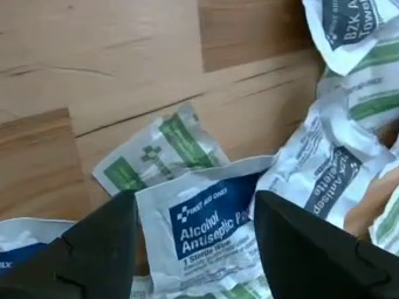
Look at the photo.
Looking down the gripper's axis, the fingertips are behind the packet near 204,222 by 1.1 centimetres.
